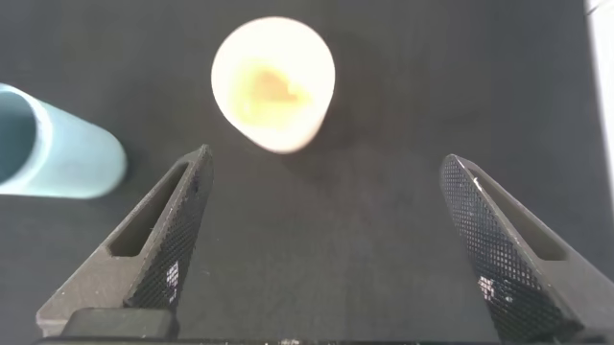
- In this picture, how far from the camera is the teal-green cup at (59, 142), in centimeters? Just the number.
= 21.0
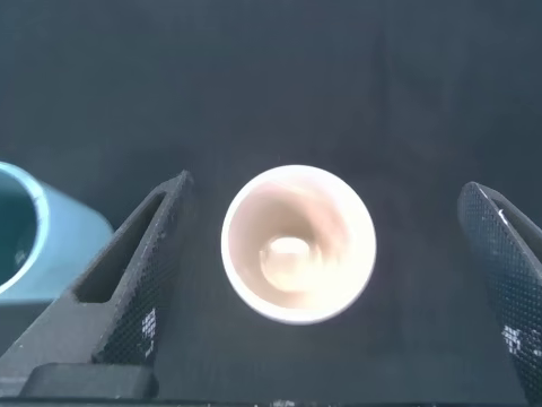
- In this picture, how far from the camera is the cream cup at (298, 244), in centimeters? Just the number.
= 28.1
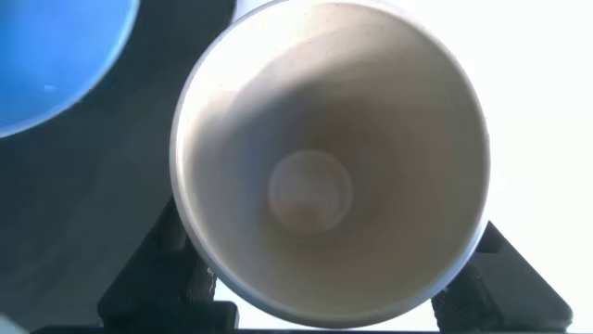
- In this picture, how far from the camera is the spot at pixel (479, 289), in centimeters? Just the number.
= 7.0
